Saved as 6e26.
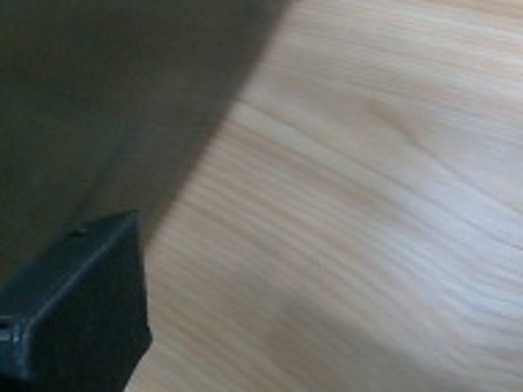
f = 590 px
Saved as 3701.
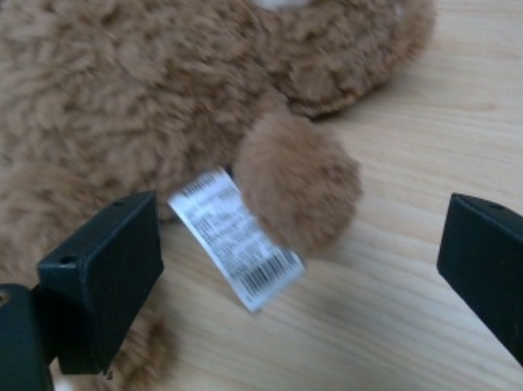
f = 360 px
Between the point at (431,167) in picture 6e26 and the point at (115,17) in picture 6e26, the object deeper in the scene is the point at (115,17) in picture 6e26.
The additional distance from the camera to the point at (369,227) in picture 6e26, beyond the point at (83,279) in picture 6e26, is 6.8 cm.
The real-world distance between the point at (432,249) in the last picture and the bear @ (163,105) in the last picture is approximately 15.4 cm.
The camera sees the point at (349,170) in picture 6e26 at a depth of 15.2 cm.
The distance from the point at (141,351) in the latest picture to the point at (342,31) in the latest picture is 19.5 cm.
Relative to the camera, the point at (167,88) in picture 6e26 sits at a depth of 18.8 cm.
